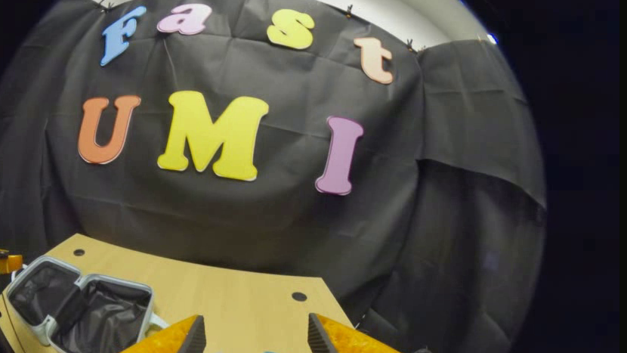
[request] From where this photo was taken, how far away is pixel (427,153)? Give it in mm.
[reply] Around 1045 millimeters.
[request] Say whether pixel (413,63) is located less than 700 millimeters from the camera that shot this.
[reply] No.
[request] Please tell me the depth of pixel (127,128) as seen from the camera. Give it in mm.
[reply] Around 691 millimeters.
